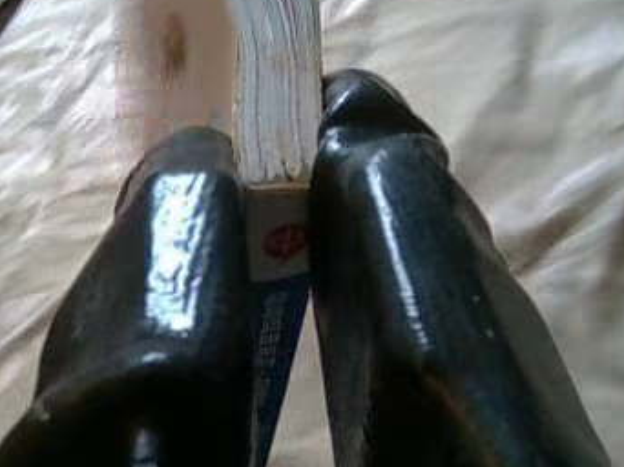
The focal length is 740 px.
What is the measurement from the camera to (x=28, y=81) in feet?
2.44

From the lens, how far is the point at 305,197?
0.265 ft

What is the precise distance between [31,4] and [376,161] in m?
0.87

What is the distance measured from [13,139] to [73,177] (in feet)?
0.35

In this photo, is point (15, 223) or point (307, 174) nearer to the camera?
point (307, 174)

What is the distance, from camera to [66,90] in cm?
71.3

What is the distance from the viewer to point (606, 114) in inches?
20.50

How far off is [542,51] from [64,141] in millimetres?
417

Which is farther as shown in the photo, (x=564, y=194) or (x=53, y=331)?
(x=564, y=194)

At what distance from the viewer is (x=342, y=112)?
0.08 m

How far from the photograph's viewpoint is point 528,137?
524 mm

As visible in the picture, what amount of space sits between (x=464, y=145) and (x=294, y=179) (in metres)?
0.47

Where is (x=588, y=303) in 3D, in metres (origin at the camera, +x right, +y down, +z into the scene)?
(0.158, 0.041, 0.432)

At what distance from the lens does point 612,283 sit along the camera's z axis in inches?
17.19

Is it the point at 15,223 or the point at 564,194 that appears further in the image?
the point at 15,223

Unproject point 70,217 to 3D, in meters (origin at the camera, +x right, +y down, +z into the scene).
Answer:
(-0.202, -0.013, 0.593)

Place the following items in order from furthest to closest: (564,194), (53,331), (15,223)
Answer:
(15,223)
(564,194)
(53,331)

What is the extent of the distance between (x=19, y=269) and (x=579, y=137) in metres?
0.43

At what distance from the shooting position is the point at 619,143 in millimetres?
498

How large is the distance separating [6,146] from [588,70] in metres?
0.51

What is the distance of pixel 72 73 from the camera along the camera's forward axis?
72.8cm

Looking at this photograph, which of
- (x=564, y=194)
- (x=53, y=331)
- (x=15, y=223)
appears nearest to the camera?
(x=53, y=331)

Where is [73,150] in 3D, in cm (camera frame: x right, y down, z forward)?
(-21.8, -7.5, 65.0)
